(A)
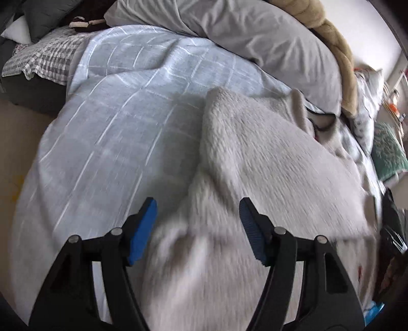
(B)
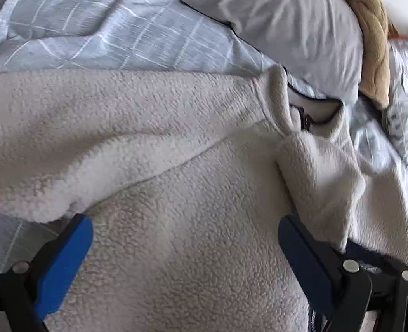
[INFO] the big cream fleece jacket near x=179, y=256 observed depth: 181 mm
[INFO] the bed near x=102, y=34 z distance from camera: 274 mm
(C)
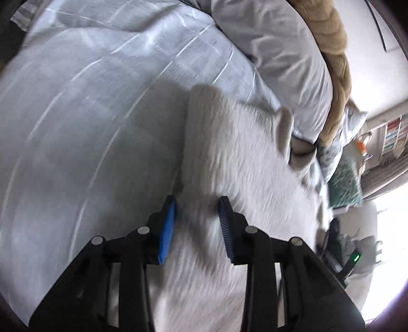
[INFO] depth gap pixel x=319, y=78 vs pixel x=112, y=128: 163 mm
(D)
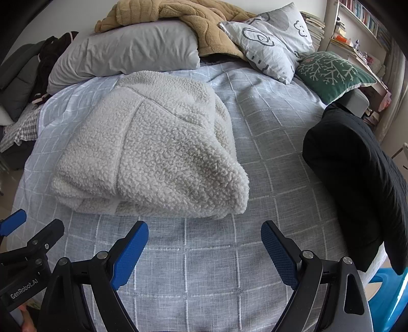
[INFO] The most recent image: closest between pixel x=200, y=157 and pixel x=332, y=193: Pixel x=200, y=157
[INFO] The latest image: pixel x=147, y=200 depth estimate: 145 mm
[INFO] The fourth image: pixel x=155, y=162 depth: 156 mm
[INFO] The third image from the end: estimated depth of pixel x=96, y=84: 236 mm
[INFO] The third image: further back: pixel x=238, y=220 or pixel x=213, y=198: Pixel x=213, y=198
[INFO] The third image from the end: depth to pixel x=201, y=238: 198 mm
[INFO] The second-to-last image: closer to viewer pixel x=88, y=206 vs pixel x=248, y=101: Pixel x=88, y=206
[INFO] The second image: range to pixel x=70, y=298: 128 mm
